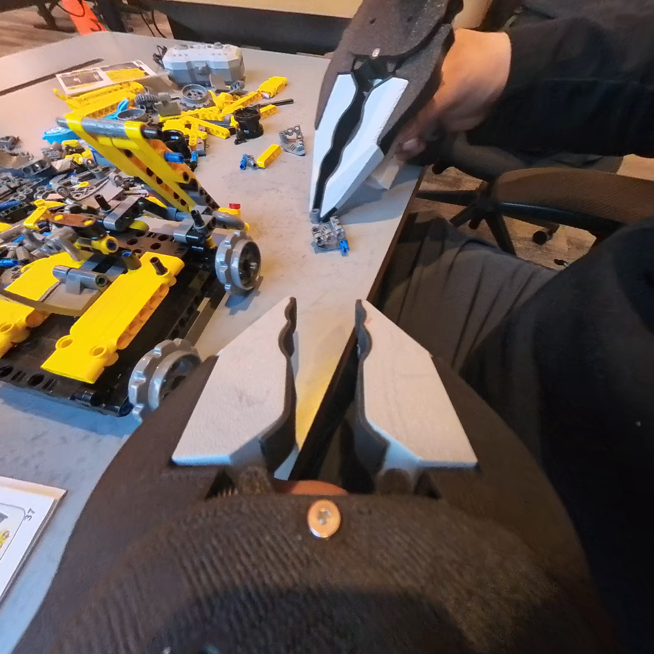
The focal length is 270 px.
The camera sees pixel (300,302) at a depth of 18.3 cm.
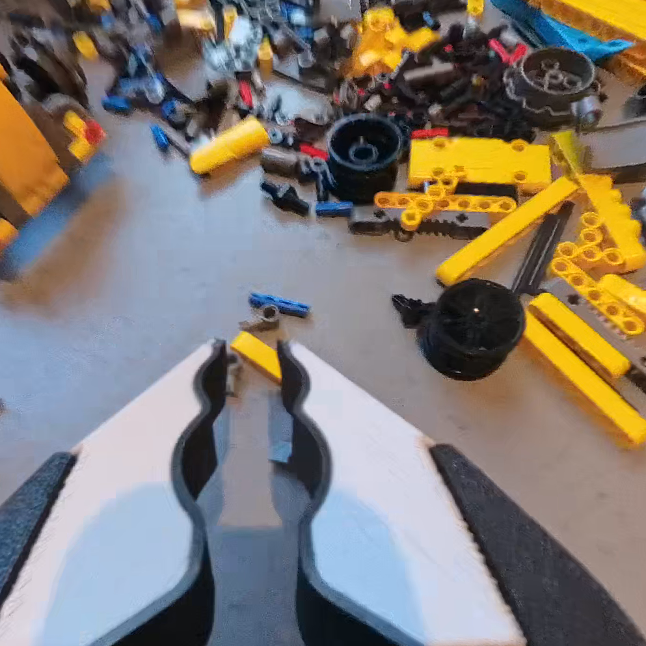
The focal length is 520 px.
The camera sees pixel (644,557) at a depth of 16.9 cm.
